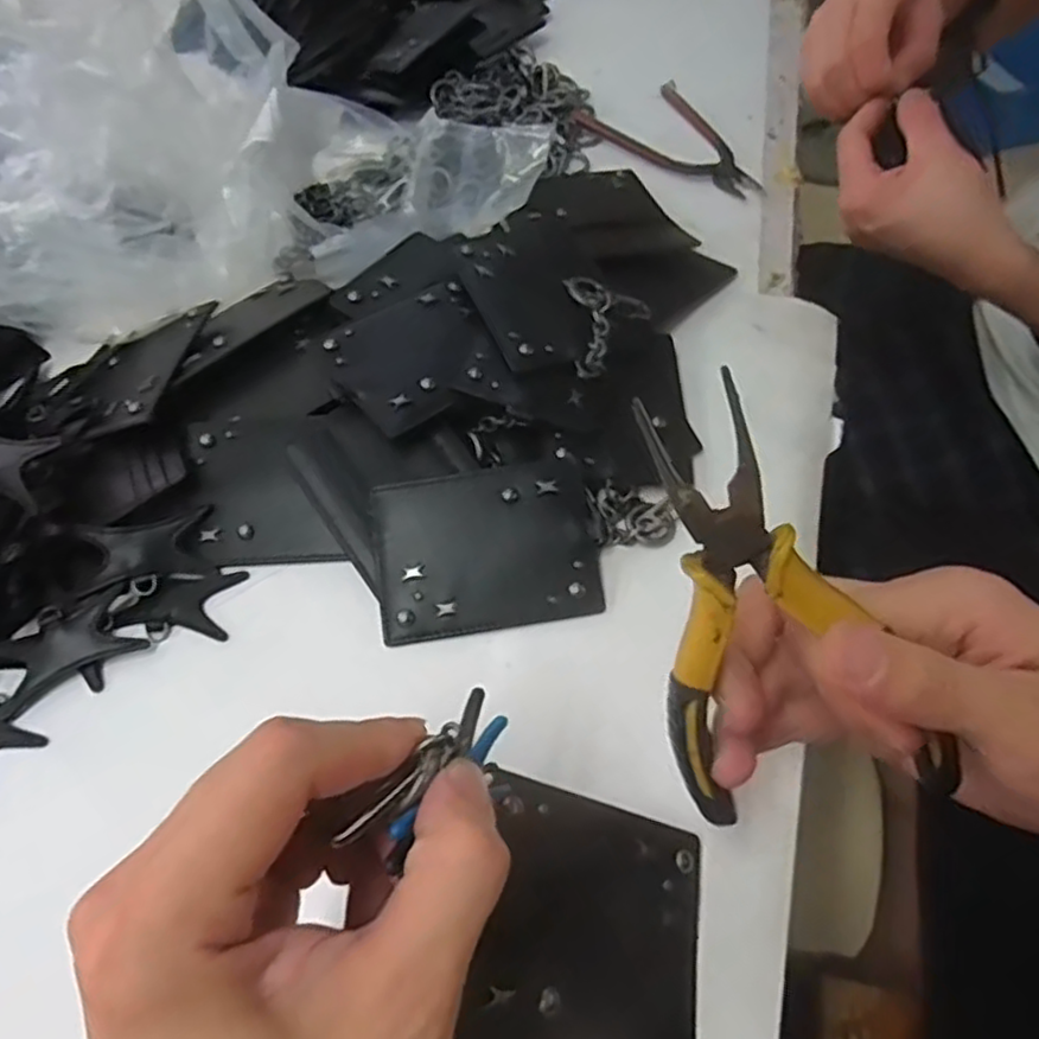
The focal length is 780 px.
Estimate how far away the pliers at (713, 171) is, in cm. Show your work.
Edge pixels: (574, 115), (745, 199)
Real size across the line of sight: about 13.7 cm
Apparent size = sqrt((745 - 574)^2 + (199 - 115)^2) = 191 px
Depth = focal length * real size / apparent size = 780 * 13.7 / 191 = 55.9 cm
